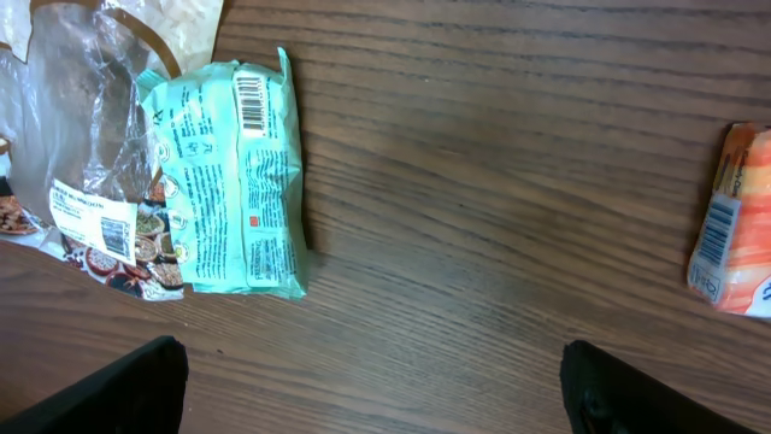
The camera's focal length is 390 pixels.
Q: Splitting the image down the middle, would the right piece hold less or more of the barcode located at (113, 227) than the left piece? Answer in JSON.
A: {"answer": "less"}
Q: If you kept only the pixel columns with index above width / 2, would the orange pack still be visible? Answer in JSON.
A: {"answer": "yes"}
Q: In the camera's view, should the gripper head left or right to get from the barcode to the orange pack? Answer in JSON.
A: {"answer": "right"}
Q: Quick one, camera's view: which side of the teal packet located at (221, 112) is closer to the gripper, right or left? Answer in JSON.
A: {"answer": "right"}
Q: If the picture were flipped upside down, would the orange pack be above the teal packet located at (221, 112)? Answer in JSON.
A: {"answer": "yes"}
